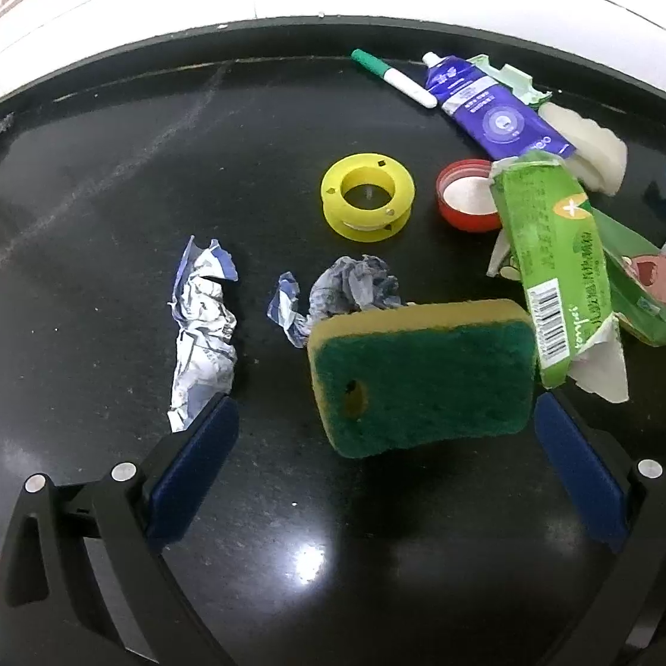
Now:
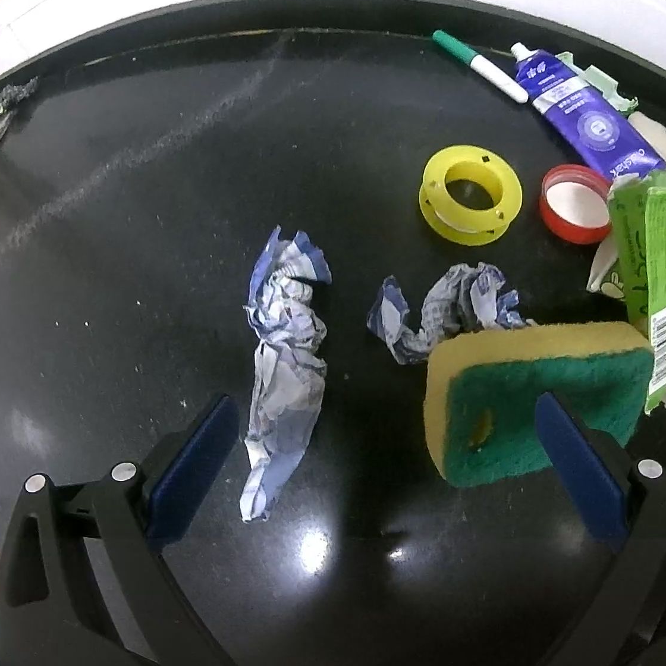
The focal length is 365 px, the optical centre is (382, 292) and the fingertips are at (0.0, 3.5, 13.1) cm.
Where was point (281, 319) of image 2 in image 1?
[198, 313]
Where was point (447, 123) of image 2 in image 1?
[357, 134]
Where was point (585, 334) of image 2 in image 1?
[456, 310]
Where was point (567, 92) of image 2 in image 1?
[474, 92]
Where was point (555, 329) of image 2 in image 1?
[427, 307]
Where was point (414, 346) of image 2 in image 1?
[305, 330]
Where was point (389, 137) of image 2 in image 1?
[303, 152]
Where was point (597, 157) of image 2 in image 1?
[502, 149]
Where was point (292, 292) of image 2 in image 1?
[204, 289]
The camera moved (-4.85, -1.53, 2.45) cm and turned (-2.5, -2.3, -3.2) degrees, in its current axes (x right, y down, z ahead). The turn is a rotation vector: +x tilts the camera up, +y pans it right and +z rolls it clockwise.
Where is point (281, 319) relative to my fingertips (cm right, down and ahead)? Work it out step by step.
Same point in image 1: (198, 313)
Lens distortion: too large to triangulate
Estimated depth: about 16.9 cm
Right of the camera = (x - centre x) * depth / focal length = (281 - 382) * 16.9 / 365 = -4.7 cm
Down from the camera = (y - centre y) * depth / focal length = (319 - 292) * 16.9 / 365 = 1.3 cm
From the fingertips = (right, down, depth) - fingertips = (-4.7, 1.3, 16.9) - (0.0, 3.5, 13.1) = (-4.7, -2.2, 3.8) cm
Between the fingers? no
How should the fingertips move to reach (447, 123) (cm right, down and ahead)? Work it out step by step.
Same point in image 1: (357, 134)
Lens distortion: too large to triangulate
Estimated depth: about 23.9 cm
Right of the camera: about 4.7 cm
Down from the camera: about -12.1 cm
From the fingertips = (right, down, depth) - fingertips = (4.7, -12.1, 23.9) - (0.0, 3.5, 13.1) = (4.7, -15.6, 10.8) cm
Between the fingers? no
